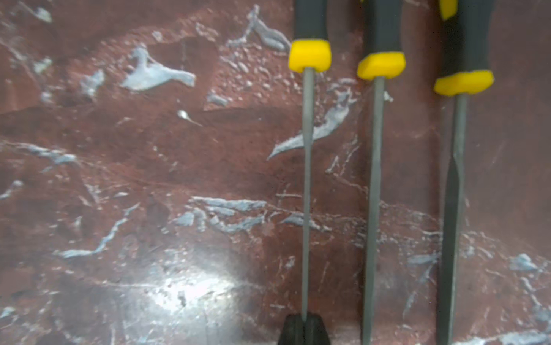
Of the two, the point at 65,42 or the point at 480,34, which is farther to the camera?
the point at 65,42

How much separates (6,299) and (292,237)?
118mm

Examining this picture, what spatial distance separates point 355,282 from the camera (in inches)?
3.98

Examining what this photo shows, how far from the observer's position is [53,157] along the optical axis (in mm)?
106

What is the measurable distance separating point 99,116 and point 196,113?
0.117 ft

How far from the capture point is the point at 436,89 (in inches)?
3.45

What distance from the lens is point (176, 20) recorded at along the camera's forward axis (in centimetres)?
9.7

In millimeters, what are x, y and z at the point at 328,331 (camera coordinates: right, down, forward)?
(23, 62, 104)

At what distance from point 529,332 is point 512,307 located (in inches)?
0.54

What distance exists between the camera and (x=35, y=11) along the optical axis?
0.331ft

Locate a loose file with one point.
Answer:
(306, 154)

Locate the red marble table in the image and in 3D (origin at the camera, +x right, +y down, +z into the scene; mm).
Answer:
(101, 193), at (-66, 8, 106)

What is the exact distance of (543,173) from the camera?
90mm

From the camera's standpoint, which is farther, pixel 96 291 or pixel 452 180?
pixel 96 291

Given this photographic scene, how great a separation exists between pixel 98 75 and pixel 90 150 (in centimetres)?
2.6

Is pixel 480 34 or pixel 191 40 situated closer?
pixel 480 34

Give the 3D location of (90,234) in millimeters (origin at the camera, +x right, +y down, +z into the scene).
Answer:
(-72, 23, 108)

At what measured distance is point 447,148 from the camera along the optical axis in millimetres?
93

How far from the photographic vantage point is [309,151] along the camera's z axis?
0.094 metres
